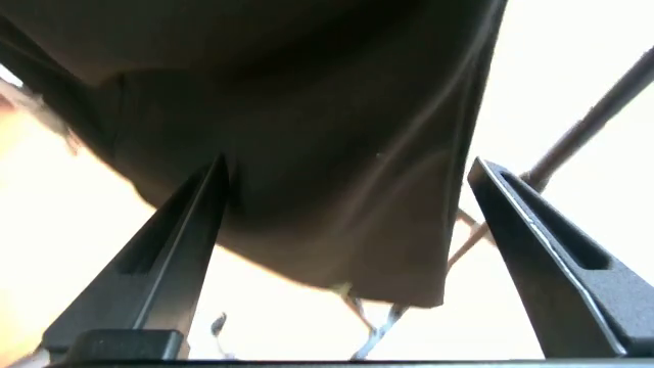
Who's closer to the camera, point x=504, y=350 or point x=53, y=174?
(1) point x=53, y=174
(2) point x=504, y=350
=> (2)
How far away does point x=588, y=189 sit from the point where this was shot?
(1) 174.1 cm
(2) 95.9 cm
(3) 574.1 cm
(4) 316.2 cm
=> (2)
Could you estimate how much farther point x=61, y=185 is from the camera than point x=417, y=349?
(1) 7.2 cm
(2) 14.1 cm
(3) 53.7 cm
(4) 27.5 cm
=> (4)
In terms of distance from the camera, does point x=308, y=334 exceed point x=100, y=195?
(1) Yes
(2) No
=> (2)
